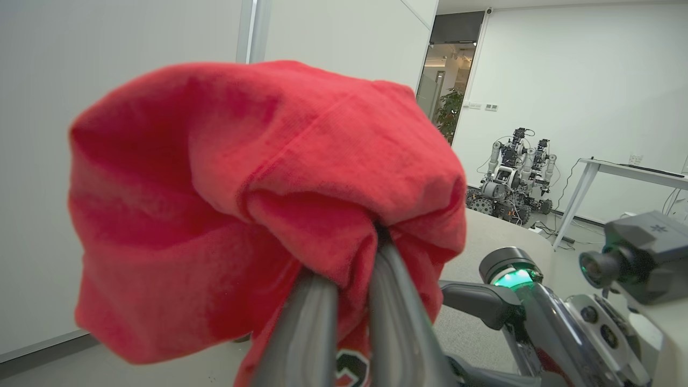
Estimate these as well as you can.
Prompt: Nearer to camera: point (527, 153), or point (558, 26)?
Response: Point (527, 153)

Prompt: Nearer to camera: point (506, 53), or point (166, 44)?
Response: Point (166, 44)

Prompt: Nearer to camera: point (188, 19), or point (354, 57)?
Response: Point (188, 19)

